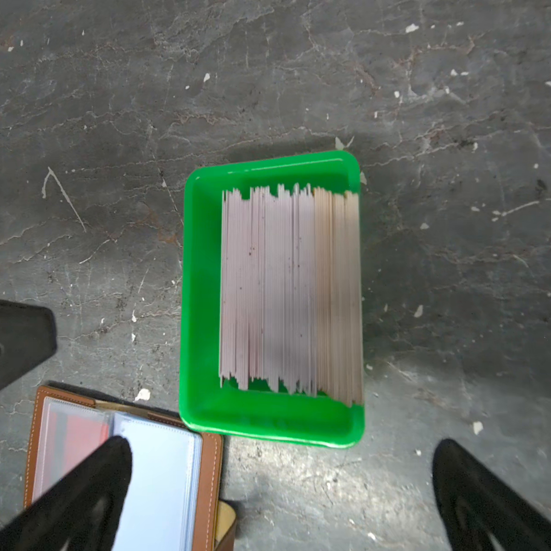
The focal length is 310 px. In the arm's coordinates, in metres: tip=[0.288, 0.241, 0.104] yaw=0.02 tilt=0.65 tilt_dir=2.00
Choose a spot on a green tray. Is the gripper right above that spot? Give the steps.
Green tray: at (263, 414)
Where the gripper would land: (324, 386)
Gap right in the picture ≈ -0.027 m
Gap up in the picture ≈ -0.008 m
Picture right, in the arm's axes = (cos(yaw), sin(yaw)) = (cos(0.02), sin(0.02)) = (1.000, 0.020)
Picture up, in the arm's axes = (-sin(yaw), cos(yaw)) = (-0.020, 1.000)
Move = gap right · picture right + gap up · picture up = -0.027 · (1.000, 0.020) + (-0.008) · (-0.020, 1.000) = (-0.027, -0.009) m
Goal = tip + move = (0.288, 0.241) + (-0.027, -0.009) = (0.261, 0.232) m
Distance to move = √((-0.027)² + (-0.009)²) = 0.028 m
Lined up (within 0.02 m)? 0.028 ≥ 0.02, so no
